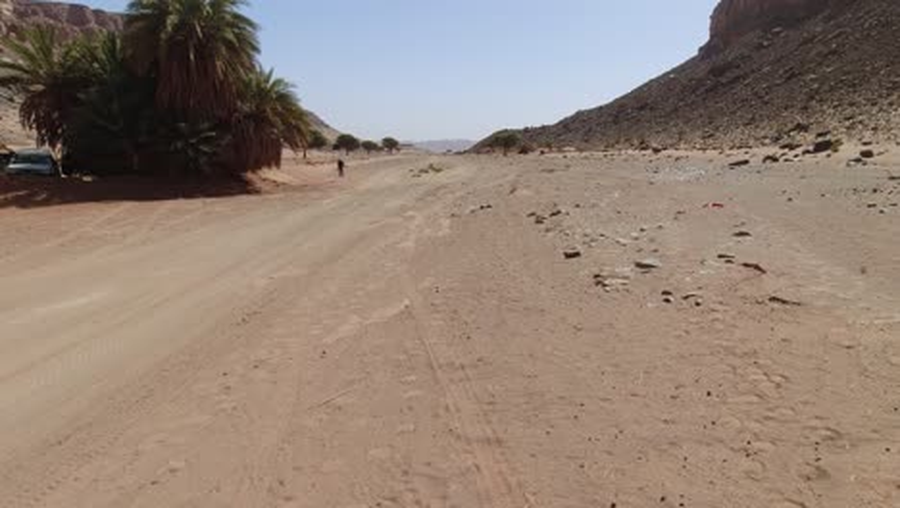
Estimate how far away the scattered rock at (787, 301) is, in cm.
830.5
